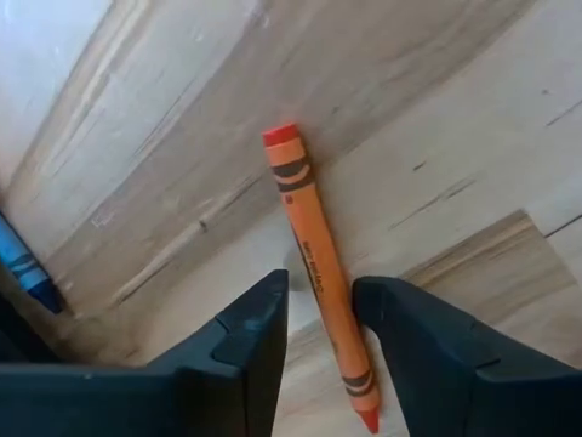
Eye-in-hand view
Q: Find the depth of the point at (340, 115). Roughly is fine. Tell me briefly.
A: 8 centimetres.
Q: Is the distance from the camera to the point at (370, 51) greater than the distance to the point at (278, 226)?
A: nope
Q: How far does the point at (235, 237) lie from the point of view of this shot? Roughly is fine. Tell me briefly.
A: Estimated at 10 centimetres.
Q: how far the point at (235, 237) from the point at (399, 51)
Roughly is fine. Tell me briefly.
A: Just about 6 centimetres.
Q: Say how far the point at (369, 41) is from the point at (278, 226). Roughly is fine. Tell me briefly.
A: 5 centimetres or so.
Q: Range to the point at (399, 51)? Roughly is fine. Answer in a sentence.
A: It's about 7 centimetres away.
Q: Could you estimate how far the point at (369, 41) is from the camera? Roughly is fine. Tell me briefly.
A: Looks like 7 centimetres.
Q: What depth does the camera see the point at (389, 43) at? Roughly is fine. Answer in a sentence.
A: The depth is 7 centimetres.
